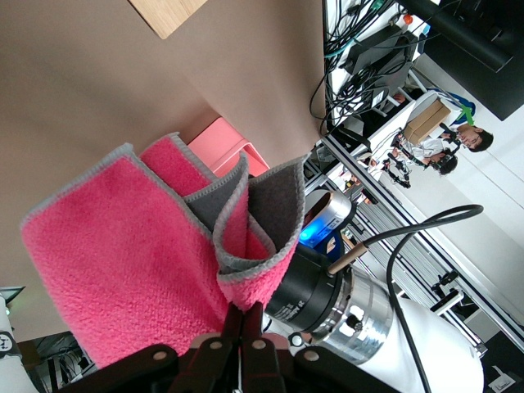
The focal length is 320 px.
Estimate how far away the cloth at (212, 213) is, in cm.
17.8
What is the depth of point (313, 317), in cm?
25.7
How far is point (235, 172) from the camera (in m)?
0.188
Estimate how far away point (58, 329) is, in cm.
111.8
